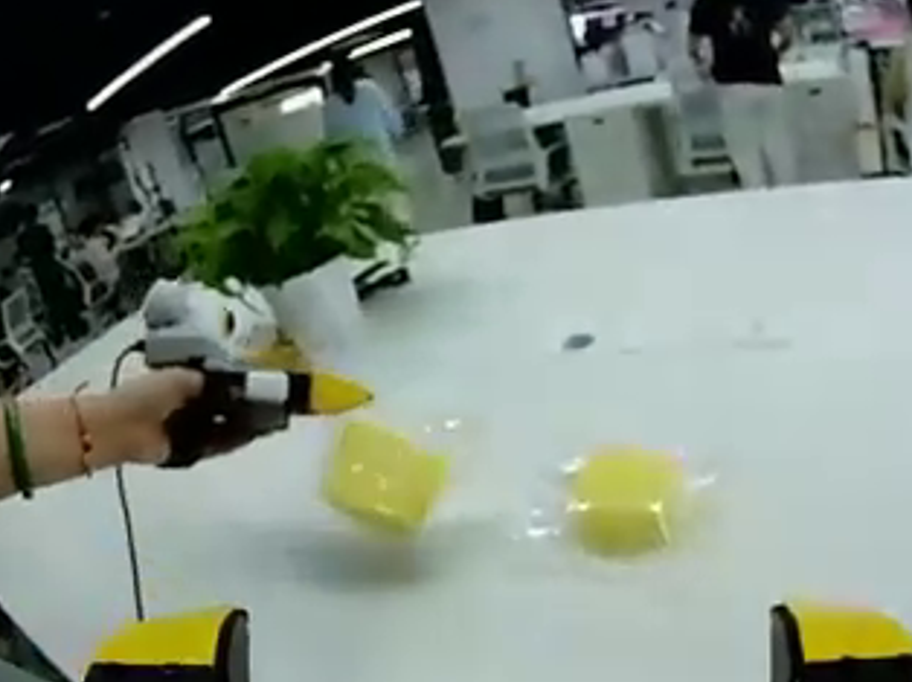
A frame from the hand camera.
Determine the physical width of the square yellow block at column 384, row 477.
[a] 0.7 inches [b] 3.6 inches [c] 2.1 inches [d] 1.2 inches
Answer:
b
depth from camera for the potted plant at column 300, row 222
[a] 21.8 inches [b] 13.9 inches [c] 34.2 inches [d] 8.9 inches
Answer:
c
